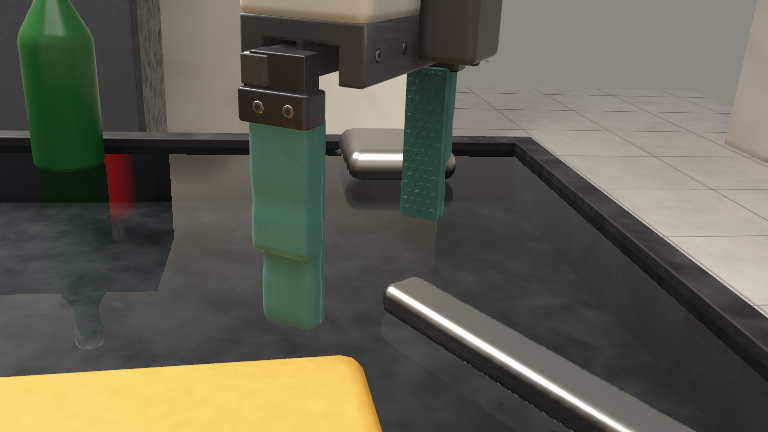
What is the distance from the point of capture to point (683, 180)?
12.243ft

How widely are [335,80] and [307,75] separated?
3.501 meters

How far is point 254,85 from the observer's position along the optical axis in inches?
8.59

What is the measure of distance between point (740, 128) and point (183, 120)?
10.958ft

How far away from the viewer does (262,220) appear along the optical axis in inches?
9.16

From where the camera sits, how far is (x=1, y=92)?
2.493m

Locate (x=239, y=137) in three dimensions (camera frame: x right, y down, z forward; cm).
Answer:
(-17.4, -9.5, 84.7)

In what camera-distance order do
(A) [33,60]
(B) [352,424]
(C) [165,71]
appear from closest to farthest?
(B) [352,424] < (A) [33,60] < (C) [165,71]

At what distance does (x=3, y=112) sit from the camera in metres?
2.519

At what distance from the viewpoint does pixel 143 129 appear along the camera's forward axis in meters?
2.621

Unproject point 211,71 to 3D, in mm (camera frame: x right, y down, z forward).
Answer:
(-867, -726, 3532)

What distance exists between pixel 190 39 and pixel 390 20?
11.381ft

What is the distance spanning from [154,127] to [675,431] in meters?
2.739

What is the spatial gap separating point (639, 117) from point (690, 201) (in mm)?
1902

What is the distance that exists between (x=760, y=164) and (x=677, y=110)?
1.456m

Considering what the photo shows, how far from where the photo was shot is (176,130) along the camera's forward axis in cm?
361.2

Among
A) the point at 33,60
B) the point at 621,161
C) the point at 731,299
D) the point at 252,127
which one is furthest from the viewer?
the point at 621,161

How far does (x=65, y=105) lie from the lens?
2.286ft

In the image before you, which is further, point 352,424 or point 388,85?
point 388,85

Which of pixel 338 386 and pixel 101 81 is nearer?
pixel 338 386

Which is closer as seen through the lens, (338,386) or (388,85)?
(338,386)

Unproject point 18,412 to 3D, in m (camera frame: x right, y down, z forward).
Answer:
(-0.101, 0.054, 0.194)

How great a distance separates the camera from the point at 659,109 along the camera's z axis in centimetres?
546.9
